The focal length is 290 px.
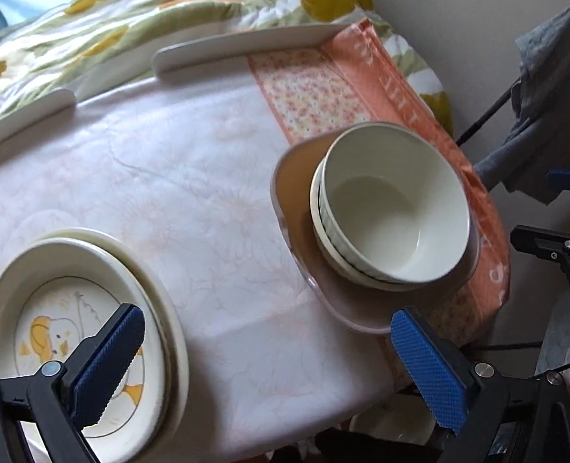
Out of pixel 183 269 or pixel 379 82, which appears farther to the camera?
pixel 379 82

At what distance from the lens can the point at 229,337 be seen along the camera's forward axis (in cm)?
19.9

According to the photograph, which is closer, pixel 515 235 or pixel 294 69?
pixel 515 235

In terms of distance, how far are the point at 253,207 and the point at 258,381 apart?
136 mm

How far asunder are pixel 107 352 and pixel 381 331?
0.449 ft

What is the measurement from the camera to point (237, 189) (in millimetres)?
243

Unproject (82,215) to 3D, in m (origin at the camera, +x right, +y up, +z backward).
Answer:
(-0.178, 0.014, -0.214)

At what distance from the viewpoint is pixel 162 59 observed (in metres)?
0.266

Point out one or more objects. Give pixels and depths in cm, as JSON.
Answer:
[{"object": "beige handled dish", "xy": [293, 185], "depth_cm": 18.6}, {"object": "stacked white bowls", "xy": [393, 216], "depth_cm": 21.0}]

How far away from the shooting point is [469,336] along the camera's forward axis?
21.2 centimetres

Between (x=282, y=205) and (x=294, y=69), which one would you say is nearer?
(x=282, y=205)

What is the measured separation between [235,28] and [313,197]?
63.6cm

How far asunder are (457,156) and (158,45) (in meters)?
0.598

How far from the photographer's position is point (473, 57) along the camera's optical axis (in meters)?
0.556

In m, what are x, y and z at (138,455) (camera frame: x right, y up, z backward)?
(-0.090, -0.144, -0.129)

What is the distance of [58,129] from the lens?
0.240 meters

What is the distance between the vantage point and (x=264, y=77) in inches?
11.74

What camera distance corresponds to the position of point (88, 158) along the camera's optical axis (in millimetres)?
235
